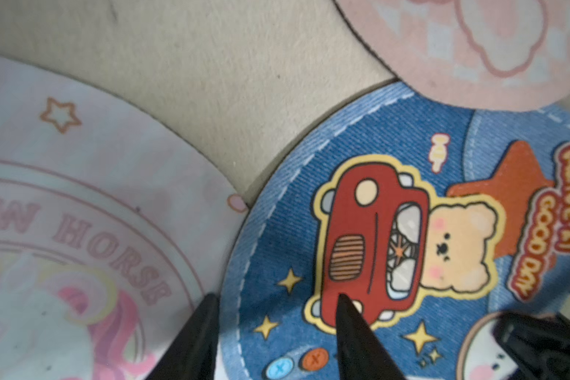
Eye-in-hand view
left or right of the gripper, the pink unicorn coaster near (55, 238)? left
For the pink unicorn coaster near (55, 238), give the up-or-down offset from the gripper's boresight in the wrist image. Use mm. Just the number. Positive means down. -40
